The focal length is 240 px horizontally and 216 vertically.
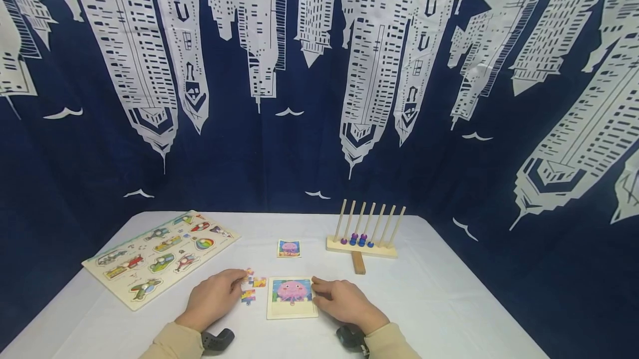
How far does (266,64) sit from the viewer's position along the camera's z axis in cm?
58.1

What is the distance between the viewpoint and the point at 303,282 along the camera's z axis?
0.582 metres

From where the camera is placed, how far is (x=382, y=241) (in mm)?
709

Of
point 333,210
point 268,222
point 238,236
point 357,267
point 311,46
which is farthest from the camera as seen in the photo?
point 333,210

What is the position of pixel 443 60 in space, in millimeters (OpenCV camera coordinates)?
(336, -343, 612)

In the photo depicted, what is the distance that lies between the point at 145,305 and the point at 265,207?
1.349 ft

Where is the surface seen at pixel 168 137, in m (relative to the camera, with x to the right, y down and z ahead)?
(-0.401, -0.130, 0.658)

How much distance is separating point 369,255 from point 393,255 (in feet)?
0.248

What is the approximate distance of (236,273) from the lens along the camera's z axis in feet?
1.770

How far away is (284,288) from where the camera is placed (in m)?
0.563

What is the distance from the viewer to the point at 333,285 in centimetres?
50.1

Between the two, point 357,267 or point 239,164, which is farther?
point 239,164

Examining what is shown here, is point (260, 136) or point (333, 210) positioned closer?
point (260, 136)

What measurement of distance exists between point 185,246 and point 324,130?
52.8 cm

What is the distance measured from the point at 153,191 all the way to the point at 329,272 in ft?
1.931

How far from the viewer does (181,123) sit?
2.052 feet

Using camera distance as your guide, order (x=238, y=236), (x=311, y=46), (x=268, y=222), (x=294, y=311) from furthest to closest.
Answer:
(x=268, y=222) → (x=238, y=236) → (x=311, y=46) → (x=294, y=311)

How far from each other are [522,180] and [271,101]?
648mm

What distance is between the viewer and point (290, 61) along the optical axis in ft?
1.906

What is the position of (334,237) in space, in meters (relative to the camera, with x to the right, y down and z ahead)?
(0.065, 0.191, 0.717)

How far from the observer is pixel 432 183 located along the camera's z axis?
79.5 cm

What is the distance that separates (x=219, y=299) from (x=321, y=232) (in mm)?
368

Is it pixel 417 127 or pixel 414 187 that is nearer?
pixel 417 127
